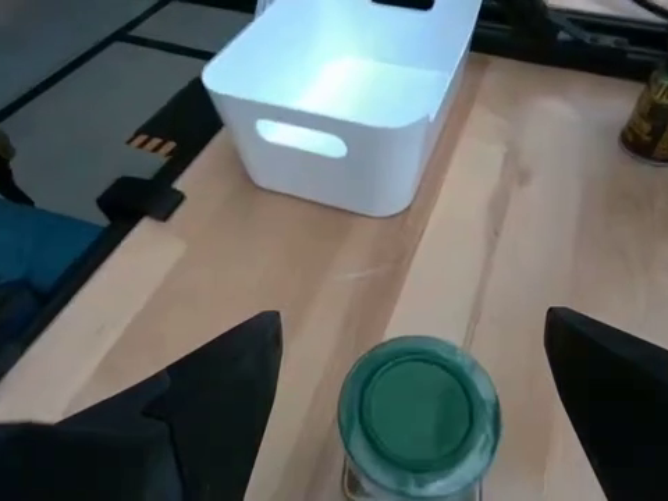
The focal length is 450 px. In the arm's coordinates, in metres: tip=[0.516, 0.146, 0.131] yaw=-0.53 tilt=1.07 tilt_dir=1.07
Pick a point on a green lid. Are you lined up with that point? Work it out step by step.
Green lid: at (418, 415)
Spot straight below the gripper: (409, 367)
Offset right in the picture ≈ 0.002 m
Offset up in the picture ≈ -0.013 m
Picture right, in the arm's axes = (cos(yaw), sin(yaw)) = (cos(-0.53), sin(-0.53)) = (0.863, -0.506)
Picture up, in the arm's axes = (-sin(yaw), cos(yaw)) = (0.506, 0.863)
Move = offset right * picture right + offset up * picture up = 0.002 * (0.863, -0.506) + (-0.013) * (0.506, 0.863) = (-0.005, -0.012) m
Goal = tip + move = (0.516, 0.146) + (-0.005, -0.012) = (0.511, 0.134) m
Length of the move = sqrt((-0.005)^2 + (-0.012)^2) = 0.013 m
Lined up (within 0.02 m)? 0.013 < 0.02, so yes
